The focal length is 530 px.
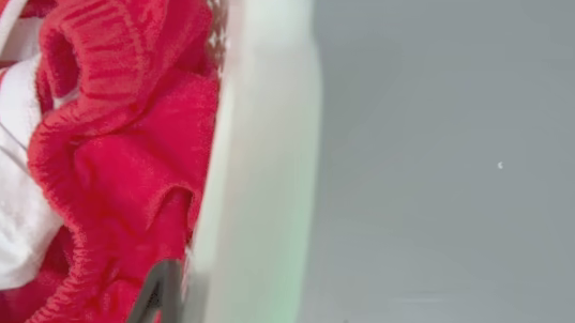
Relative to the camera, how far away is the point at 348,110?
0.353m

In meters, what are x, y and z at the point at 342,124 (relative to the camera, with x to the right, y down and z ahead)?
(0.032, -0.023, 0.355)

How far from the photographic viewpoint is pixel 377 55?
0.349m

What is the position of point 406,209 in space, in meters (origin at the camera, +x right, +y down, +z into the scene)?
(0.076, 0.032, 0.364)

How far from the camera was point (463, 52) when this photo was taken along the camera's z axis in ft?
1.147

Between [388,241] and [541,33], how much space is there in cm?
15.0

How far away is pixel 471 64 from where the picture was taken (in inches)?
13.80

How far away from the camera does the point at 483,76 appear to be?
35.2 cm

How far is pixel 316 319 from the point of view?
1.221 feet

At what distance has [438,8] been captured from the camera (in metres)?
0.346

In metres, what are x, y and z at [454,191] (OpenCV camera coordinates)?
(0.104, 0.021, 0.362)

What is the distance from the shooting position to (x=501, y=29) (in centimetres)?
34.8

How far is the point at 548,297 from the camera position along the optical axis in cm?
37.3
